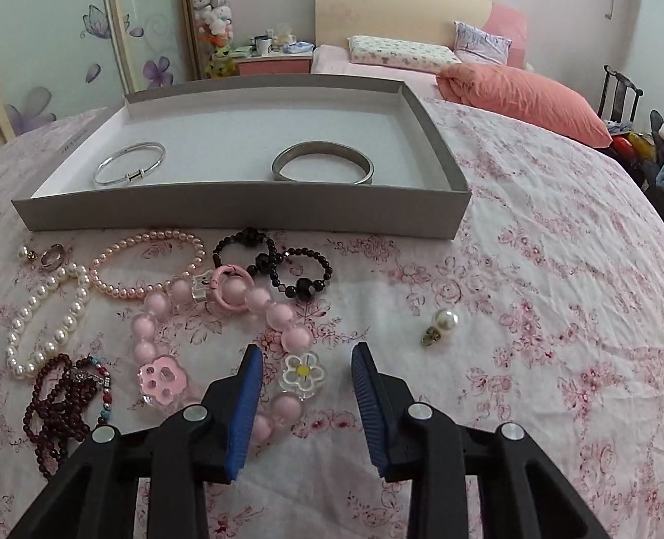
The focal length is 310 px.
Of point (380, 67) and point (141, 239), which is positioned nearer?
point (141, 239)

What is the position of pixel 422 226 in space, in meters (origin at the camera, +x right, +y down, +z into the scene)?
(0.050, -0.024, 0.169)

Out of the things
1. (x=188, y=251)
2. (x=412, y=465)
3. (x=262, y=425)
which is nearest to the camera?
(x=412, y=465)

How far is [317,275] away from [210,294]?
5.3cm

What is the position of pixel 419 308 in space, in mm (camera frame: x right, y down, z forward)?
(42, 19, 148)

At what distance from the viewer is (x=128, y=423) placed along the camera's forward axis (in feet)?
0.33

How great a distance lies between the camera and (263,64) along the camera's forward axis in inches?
62.23

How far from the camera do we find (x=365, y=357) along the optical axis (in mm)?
106

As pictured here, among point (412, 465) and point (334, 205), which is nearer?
point (412, 465)

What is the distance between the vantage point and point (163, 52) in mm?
1360

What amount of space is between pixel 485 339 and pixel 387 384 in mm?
74

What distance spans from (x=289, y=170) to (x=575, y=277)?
21.3cm

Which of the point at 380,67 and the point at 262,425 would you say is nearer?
the point at 262,425

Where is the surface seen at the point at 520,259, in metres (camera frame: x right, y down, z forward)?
(0.120, -0.007, 0.173)

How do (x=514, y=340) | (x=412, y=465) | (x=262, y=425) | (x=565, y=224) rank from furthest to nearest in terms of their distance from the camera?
(x=565, y=224)
(x=514, y=340)
(x=262, y=425)
(x=412, y=465)

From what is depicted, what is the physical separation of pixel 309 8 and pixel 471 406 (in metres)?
2.30

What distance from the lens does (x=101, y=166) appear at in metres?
0.22

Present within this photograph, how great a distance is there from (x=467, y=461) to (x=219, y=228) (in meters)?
0.17

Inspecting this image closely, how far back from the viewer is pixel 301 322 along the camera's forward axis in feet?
0.45

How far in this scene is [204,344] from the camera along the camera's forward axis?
129mm

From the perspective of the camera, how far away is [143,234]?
0.551 feet

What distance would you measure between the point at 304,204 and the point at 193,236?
0.07 metres

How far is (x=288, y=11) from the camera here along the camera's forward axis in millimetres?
1562
